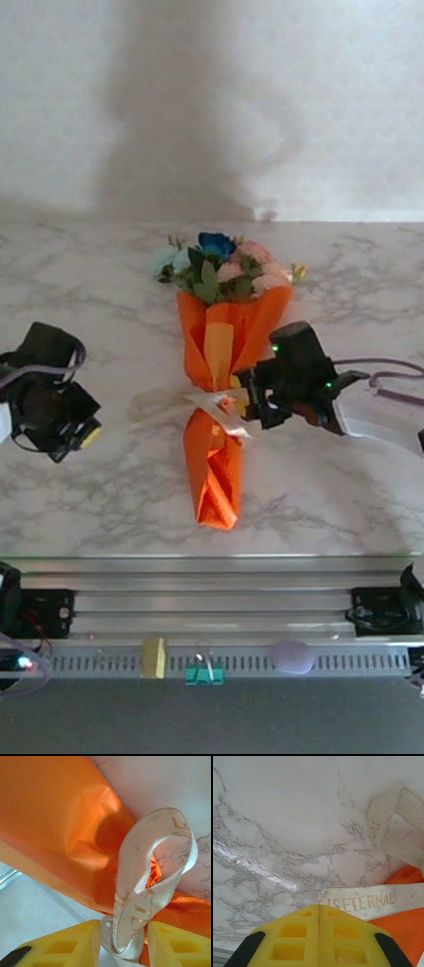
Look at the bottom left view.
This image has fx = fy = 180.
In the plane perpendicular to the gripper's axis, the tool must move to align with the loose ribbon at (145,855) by 1.0 centimeters to the right and 3.8 centimeters up.
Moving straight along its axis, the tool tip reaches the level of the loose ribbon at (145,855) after 1.0 centimeters.
